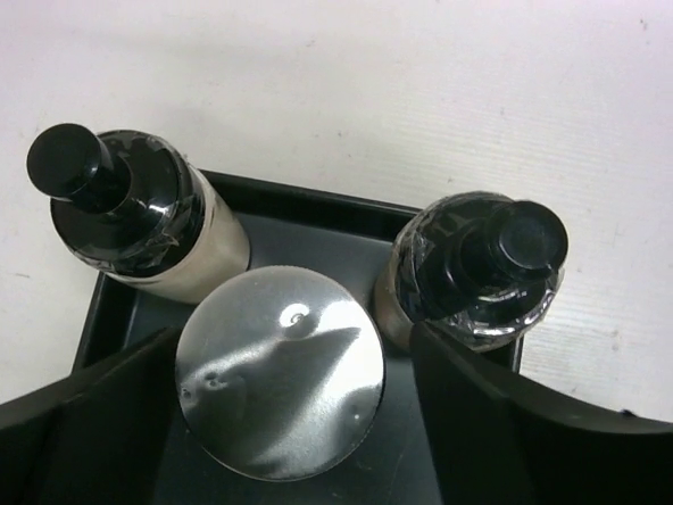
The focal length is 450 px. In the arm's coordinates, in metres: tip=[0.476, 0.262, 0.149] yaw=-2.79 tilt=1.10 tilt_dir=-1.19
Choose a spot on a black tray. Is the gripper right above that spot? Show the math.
Black tray: pixel (375, 499)
Where the gripper would land: (296, 334)
Offset right in the image: about 0.032 m
Offset up in the image: about -0.082 m
Image right, in the arm's axes = (cos(yaw), sin(yaw)) = (cos(-2.79), sin(-2.79)) = (-0.939, -0.344)
Image up, in the arm's axes = (-sin(yaw), cos(yaw)) = (0.344, -0.939)
Move = offset right * image right + offset up * image up = 0.032 * (-0.939, -0.344) + (-0.082) * (0.344, -0.939) = (-0.058, 0.066) m
Goal = tip + move = (0.476, 0.262) + (-0.058, 0.066) = (0.418, 0.328) m
Distance to move = sqrt((-0.058)^2 + 0.066^2) = 0.088 m
Lined up (within 0.02 m)? 0.088 >= 0.02, so no
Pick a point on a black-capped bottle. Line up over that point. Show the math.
Black-capped bottle: pixel (135, 210)
Where the gripper would land: (296, 334)
Offset right in the image: about -0.059 m
Offset up in the image: about 0.046 m
Image right, in the arm's axes = (cos(yaw), sin(yaw)) = (cos(-2.79), sin(-2.79)) = (-0.939, -0.344)
Image up, in the arm's axes = (-sin(yaw), cos(yaw)) = (0.344, -0.939)
Move = offset right * image right + offset up * image up = -0.059 * (-0.939, -0.344) + 0.046 * (0.344, -0.939) = (0.071, -0.023) m
Goal = tip + move = (0.476, 0.262) + (0.071, -0.023) = (0.547, 0.239) m
Distance to move = sqrt(0.071^2 + (-0.023)^2) = 0.075 m
Lined up already (within 0.02 m)? 0.075 >= 0.02, so no
